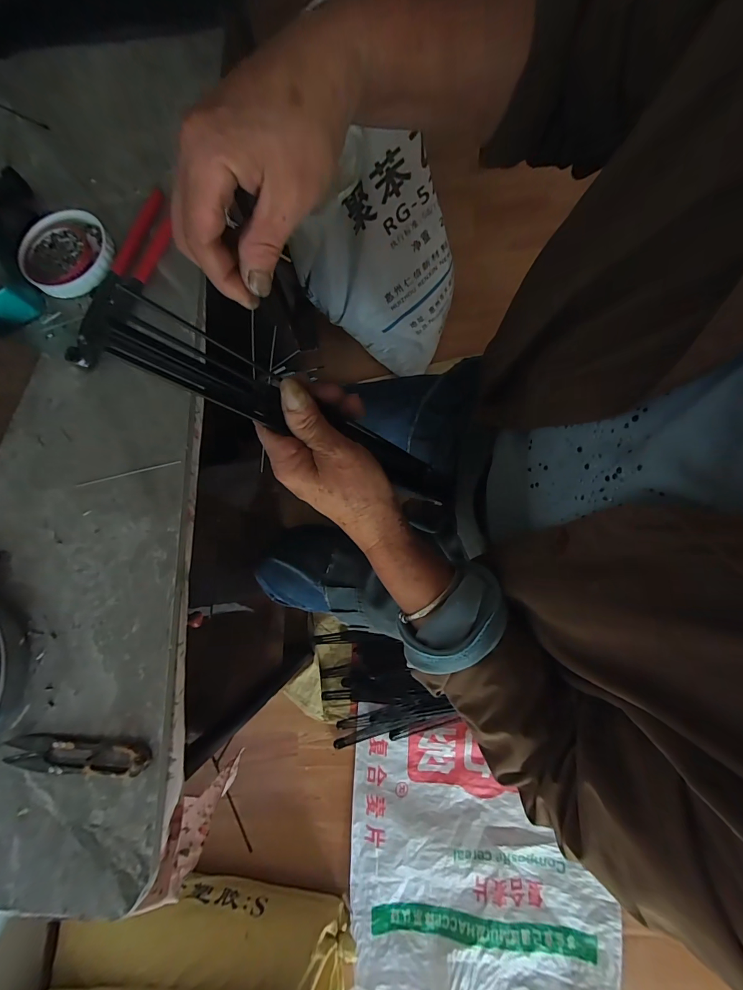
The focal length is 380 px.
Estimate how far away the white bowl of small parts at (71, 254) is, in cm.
38.2
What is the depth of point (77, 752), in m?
0.280
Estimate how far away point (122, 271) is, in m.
0.359
